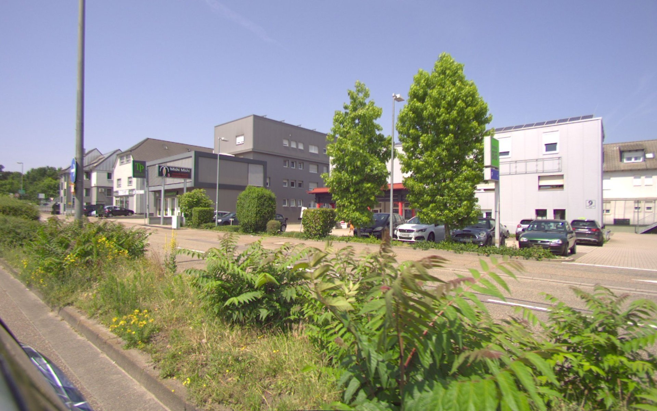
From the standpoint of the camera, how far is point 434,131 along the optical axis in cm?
1365

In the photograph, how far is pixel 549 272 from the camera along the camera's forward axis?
378 inches

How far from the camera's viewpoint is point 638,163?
4108 centimetres

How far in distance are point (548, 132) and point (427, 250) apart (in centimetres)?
2154

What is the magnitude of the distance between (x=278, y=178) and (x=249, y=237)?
89.9 feet

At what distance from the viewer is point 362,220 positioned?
16.3m

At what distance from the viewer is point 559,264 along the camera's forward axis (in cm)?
1066

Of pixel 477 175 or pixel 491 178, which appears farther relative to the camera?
pixel 477 175

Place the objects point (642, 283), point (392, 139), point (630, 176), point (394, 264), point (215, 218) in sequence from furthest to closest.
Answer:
point (630, 176) > point (215, 218) > point (392, 139) > point (394, 264) > point (642, 283)

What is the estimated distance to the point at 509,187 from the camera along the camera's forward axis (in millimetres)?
29893

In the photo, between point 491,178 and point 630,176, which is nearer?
point 491,178

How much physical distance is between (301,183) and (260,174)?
10271mm

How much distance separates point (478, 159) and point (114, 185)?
59582mm

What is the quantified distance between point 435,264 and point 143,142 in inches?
2227

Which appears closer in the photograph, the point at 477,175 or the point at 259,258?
the point at 259,258

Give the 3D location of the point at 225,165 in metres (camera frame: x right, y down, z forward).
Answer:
(-11.23, -4.35, 39.10)

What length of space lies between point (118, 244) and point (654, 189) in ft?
176

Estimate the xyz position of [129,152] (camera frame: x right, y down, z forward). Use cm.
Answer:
(-2952, -768, 5201)

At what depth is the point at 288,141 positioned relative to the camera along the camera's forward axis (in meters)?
50.0

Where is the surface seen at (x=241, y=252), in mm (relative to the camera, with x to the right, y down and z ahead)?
(-3224, 1852, 13467)

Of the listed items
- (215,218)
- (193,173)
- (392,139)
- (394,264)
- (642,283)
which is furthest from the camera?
(193,173)

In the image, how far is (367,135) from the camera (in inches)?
639

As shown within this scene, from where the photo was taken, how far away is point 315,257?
515 inches
